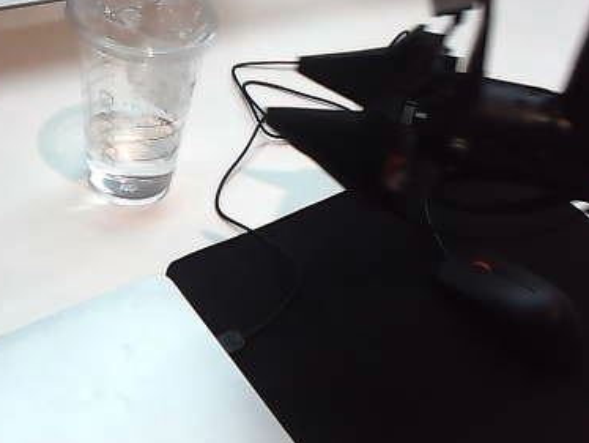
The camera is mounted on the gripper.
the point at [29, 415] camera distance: 38.1 centimetres
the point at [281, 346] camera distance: 47.2 centimetres
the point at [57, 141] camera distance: 56.8 centimetres
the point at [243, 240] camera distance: 53.2 centimetres
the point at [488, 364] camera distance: 50.3 centimetres
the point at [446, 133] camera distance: 41.6 centimetres
